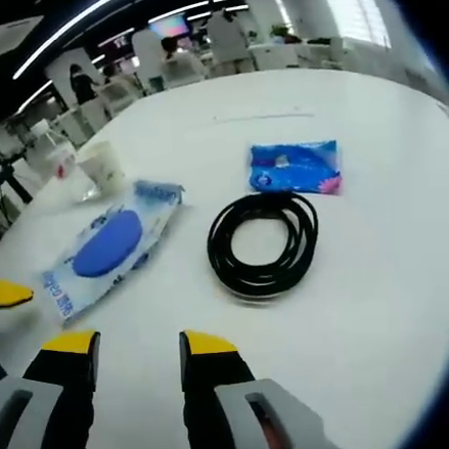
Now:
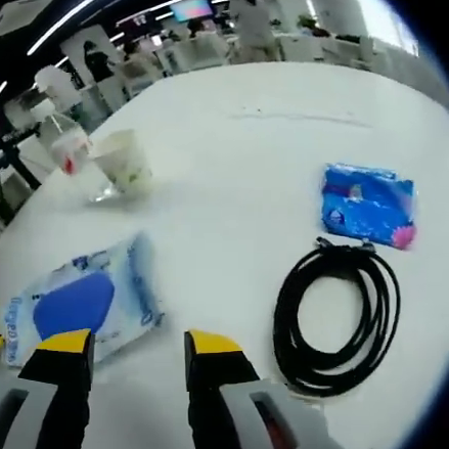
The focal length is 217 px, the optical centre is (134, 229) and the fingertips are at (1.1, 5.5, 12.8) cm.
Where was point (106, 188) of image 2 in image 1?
[90, 190]
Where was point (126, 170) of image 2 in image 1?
[103, 170]
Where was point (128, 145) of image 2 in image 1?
[104, 151]
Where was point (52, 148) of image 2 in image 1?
[47, 160]
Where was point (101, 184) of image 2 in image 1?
[86, 187]
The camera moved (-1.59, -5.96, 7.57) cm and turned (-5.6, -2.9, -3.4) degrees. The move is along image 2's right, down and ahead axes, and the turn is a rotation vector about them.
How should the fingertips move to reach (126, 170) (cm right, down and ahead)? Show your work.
Match in image 1: (103, 170)
Lens distortion: small
Without the rotation = (103, 170) rotated by (5.6, 2.9, 3.4) degrees = (118, 145)
Parallax in y = 145 - 170 = -25 px
Pixels from centre = 145 - 229 = -84 px
Depth = (focal length * move down - pixels from centre * move ahead) / parallax = (217 * (-5.96) - (-84) * 7.57) / (-25) = (-1293.32 - (-635.88)) / (-25) = -657.44 / (-25) = 26.3 cm
Right of the camera: about -1.0 cm
Down from the camera: about -7.4 cm
From the fingertips = (right, down, depth) - fingertips = (-1.0, -7.4, 26.3) - (1.1, 5.5, 12.8) = (-2.1, -12.9, 13.5) cm
If I closed now, would that point be between the fingertips? no
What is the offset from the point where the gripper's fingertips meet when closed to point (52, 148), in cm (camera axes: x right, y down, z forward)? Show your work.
Match in image 1: (47, 160)
Lens distortion: too large to triangulate
Depth: about 27.3 cm
Right of the camera: about -11.4 cm
Down from the camera: about -11.3 cm
From the fingertips = (right, down, depth) - fingertips = (-11.4, -11.3, 27.3) - (1.1, 5.5, 12.8) = (-12.5, -16.8, 14.5) cm
If I closed now, would that point be between the fingertips? no
